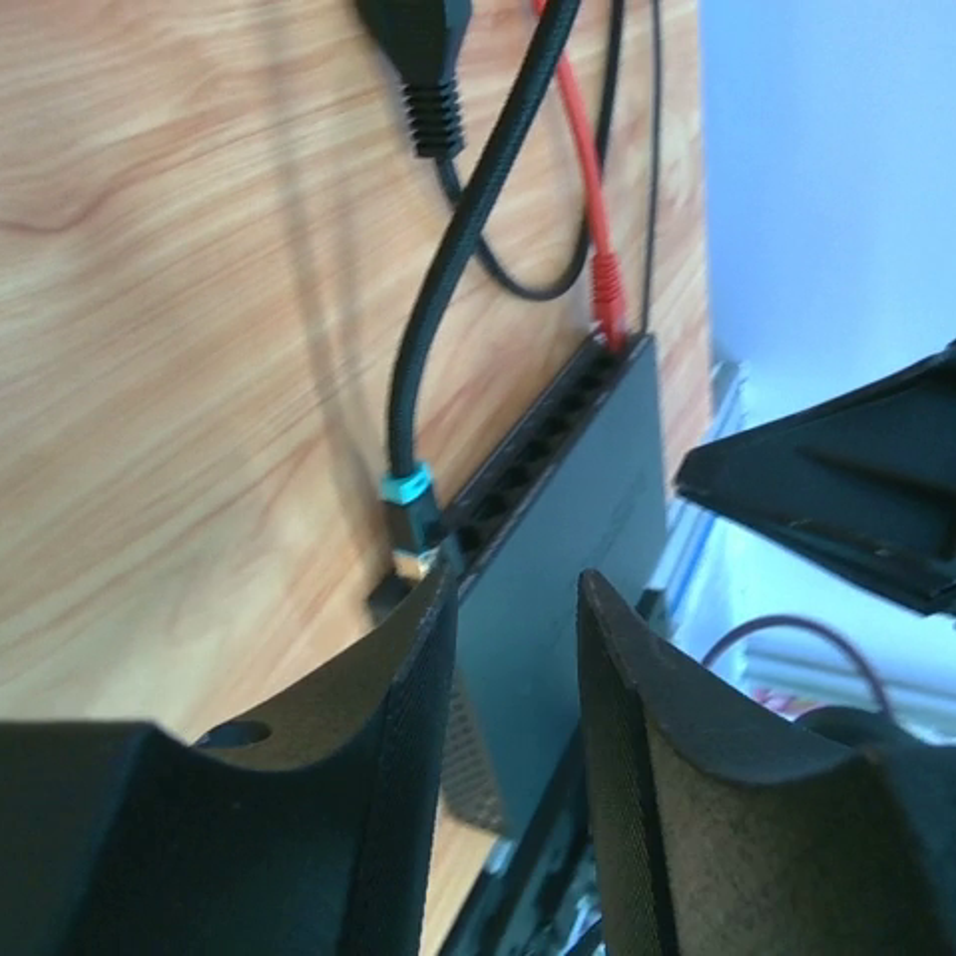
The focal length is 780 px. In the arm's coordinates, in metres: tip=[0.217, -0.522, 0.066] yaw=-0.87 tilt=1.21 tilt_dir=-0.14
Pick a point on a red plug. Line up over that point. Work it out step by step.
Red plug: at (606, 299)
Where the gripper would land: (294, 552)
Offset right in the picture: about 0.141 m
Offset up in the picture: about 0.062 m
Picture right, in the arm's axes = (cos(yaw), sin(yaw)) = (cos(-0.87), sin(-0.87)) = (0.645, -0.764)
Picture up, in the arm's axes = (-sin(yaw), cos(yaw)) = (0.764, 0.645)
Move = offset right * picture right + offset up * picture up = 0.141 * (0.645, -0.764) + 0.062 * (0.764, 0.645) = (0.138, -0.068) m
New position = tip + move = (0.217, -0.522) + (0.138, -0.068) = (0.355, -0.590) m
Distance to move = sqrt(0.138^2 + (-0.068)^2) = 0.154 m
Lined up before moving (within 0.02 m)? 0.154 >= 0.02, so no
